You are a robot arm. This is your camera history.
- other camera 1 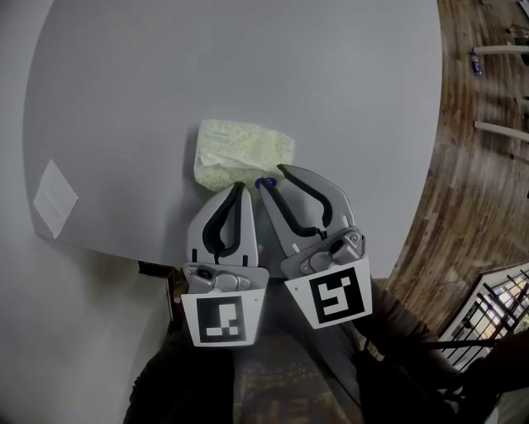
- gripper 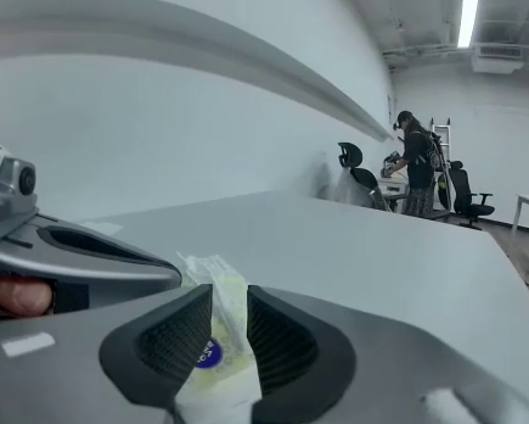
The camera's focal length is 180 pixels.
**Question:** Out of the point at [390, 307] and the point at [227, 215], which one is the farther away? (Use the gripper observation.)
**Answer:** the point at [227, 215]

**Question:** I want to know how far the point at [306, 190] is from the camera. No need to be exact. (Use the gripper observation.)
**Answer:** about 1371 mm

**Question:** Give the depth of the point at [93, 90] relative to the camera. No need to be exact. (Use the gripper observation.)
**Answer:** about 371 mm

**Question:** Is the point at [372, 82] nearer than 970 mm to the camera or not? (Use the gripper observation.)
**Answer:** no

